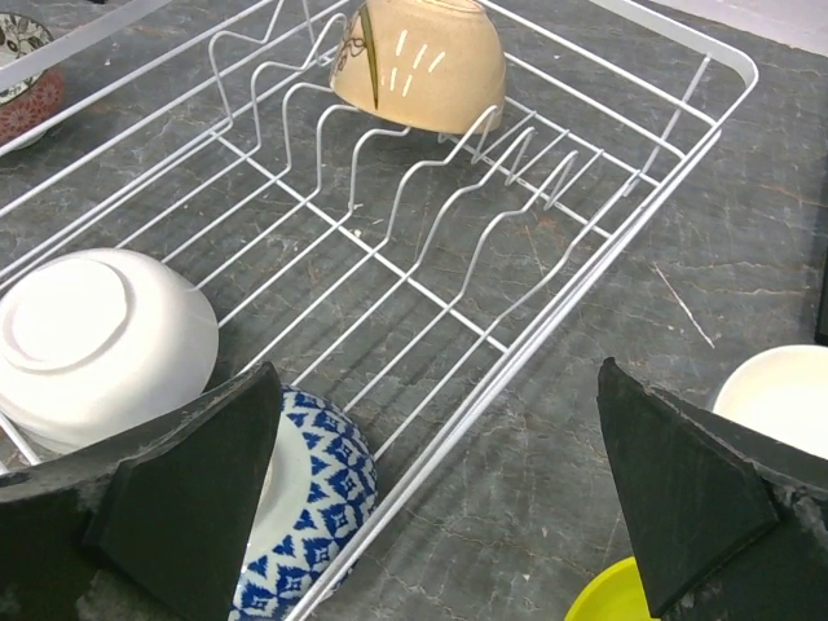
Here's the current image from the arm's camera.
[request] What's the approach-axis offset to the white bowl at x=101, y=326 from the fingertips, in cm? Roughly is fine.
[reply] approx. 8 centimeters
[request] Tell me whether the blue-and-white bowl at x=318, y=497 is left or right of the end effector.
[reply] left
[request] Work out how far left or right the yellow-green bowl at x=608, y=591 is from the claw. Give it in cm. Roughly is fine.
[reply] 7 centimeters to the right
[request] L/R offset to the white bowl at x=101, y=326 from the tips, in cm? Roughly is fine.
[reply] 16 centimeters to the left
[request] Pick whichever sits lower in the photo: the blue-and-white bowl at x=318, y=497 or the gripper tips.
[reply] the blue-and-white bowl at x=318, y=497
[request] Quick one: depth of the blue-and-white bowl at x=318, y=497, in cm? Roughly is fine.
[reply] approx. 23 centimeters
